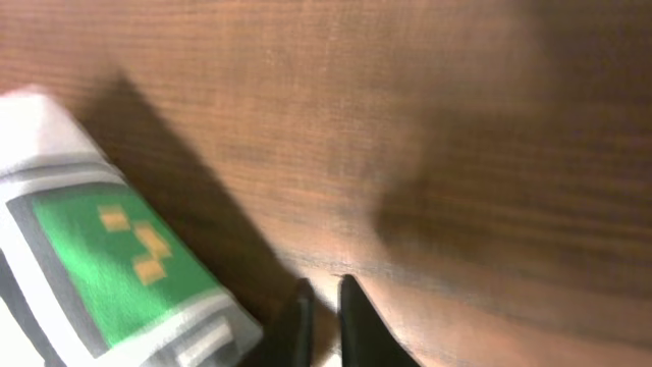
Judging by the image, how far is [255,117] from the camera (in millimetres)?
156

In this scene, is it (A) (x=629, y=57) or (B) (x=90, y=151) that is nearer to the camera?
(A) (x=629, y=57)

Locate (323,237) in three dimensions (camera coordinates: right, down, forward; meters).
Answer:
(0.000, 0.024, 0.143)

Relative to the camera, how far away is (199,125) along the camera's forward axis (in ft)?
0.538

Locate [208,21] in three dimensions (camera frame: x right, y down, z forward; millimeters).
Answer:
(-58, -82, 167)

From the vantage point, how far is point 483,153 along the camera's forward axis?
0.420 ft

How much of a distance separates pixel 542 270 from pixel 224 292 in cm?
12.2

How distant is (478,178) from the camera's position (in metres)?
0.128

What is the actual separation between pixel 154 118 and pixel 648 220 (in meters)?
0.213

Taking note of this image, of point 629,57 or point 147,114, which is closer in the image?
point 629,57

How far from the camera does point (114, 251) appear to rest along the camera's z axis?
4.81 inches

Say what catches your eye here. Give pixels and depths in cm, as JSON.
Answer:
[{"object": "green label", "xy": [112, 254], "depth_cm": 12.1}]

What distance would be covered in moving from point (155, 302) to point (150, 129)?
0.310 feet

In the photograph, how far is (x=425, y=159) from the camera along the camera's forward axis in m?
0.134

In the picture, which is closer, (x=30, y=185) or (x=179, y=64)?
(x=30, y=185)

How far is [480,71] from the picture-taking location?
131 millimetres

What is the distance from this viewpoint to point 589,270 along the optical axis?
4.56 inches

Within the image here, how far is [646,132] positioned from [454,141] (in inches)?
2.47
